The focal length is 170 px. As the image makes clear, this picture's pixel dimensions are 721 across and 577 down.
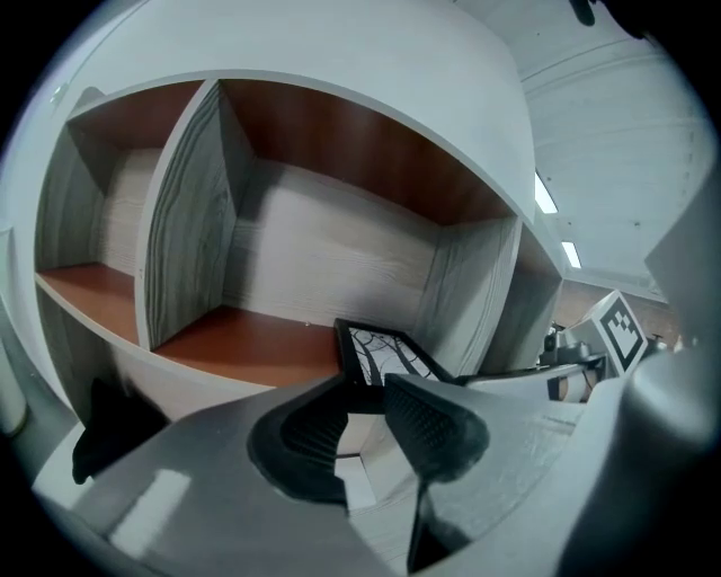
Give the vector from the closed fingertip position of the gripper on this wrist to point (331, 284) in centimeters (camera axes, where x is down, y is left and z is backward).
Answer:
(-6.2, 5.0, -11.9)

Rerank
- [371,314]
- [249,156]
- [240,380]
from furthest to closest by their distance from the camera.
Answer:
1. [371,314]
2. [249,156]
3. [240,380]

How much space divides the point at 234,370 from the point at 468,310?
0.804 ft

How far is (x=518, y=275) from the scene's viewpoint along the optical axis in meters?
0.316

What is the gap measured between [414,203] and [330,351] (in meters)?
0.219

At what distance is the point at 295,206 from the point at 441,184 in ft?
0.568

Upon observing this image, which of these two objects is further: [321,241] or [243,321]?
[321,241]

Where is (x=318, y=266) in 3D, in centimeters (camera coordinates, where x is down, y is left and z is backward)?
(-3.2, 5.9, -21.9)

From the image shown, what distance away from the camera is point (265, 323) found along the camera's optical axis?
18.5 centimetres

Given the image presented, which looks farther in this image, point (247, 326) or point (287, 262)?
point (287, 262)

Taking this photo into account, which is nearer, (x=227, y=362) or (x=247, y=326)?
(x=227, y=362)

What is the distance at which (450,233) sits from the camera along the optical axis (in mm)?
245

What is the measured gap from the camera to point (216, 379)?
0.087 meters

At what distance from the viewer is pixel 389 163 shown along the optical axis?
14.5 cm

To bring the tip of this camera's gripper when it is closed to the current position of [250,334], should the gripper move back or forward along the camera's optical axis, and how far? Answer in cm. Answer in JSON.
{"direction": "forward", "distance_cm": 4.4}

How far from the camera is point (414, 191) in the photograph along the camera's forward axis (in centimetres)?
18.3

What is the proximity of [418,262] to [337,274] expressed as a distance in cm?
13.1

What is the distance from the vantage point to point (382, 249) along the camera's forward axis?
240mm

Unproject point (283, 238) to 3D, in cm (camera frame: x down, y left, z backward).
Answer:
(-6.7, 10.1, -19.9)

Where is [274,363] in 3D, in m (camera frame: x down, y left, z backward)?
(0.061, 0.074, -0.126)

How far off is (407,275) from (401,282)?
0.56 inches

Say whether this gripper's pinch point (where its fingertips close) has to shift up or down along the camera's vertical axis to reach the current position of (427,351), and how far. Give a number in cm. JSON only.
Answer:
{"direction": "down", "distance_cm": 3.8}

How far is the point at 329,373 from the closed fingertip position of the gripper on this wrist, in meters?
0.050

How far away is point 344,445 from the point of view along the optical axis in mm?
300

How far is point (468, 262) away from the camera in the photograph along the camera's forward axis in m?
0.204

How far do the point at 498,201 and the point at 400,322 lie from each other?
21.5 cm

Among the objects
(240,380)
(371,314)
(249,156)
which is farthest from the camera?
(371,314)
